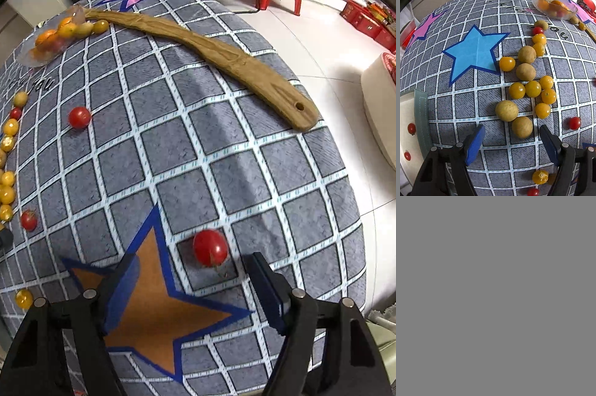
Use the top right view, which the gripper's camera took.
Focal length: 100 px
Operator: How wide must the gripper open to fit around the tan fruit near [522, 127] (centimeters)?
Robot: 2.6 centimeters
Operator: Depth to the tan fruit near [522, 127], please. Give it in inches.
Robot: 4.3 inches
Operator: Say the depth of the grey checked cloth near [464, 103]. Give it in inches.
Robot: 4.9 inches
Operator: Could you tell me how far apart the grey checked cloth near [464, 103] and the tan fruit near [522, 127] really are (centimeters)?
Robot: 8.6 centimeters
